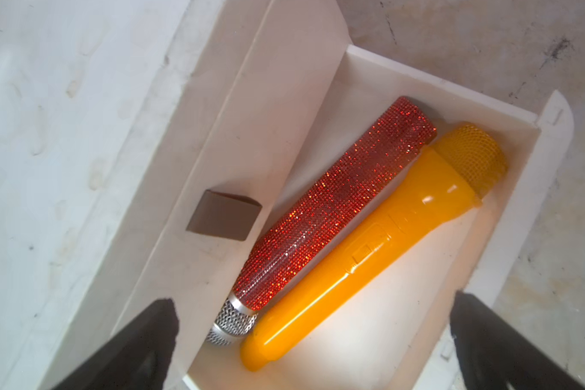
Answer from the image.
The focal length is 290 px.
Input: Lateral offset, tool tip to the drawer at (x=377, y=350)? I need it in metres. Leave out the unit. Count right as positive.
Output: +0.050
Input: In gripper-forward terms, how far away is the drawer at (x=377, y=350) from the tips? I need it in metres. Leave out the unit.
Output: 0.075
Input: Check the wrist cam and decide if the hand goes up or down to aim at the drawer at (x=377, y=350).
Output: down
